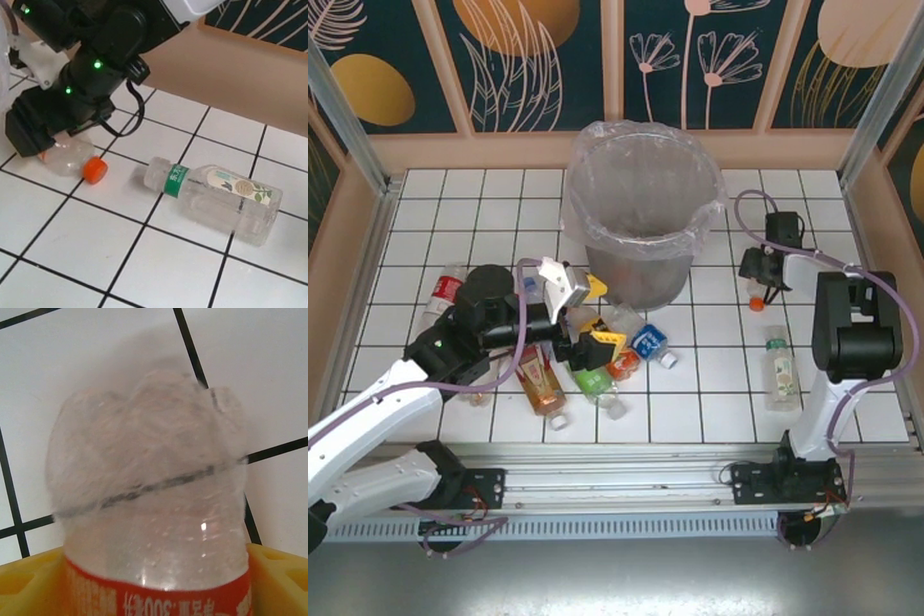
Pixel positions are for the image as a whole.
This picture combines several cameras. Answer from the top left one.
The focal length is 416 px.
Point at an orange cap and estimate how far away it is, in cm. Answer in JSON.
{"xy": [94, 170], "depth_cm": 51.5}
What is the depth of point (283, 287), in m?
0.45
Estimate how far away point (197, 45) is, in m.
0.73
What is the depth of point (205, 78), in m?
0.76
